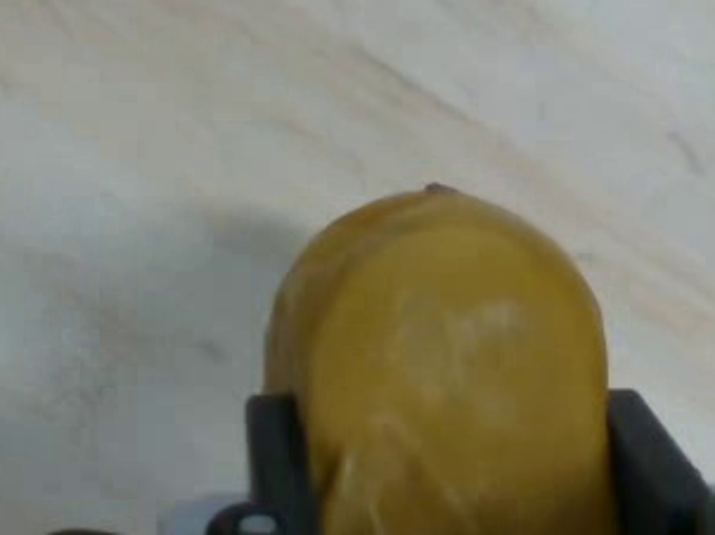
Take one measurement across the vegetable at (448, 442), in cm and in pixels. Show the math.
Real size ~ 3.7 cm
Edge pixels: (309, 452), (606, 431)
Apparent size = sqrt((606 - 309)**2 + (452 - 431)**2) = 298 px
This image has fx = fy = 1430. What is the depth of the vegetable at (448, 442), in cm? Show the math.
Distance from the camera = focal length * real size / apparent size = 1430 * 3.7 / 298 = 17.8 cm
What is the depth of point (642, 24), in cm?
29.1
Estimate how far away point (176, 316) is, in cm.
27.9
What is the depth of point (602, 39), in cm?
29.0
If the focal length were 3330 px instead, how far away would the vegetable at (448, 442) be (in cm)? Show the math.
Distance from the camera = focal length * real size / apparent size = 3330 * 3.7 / 298 = 41.3 cm
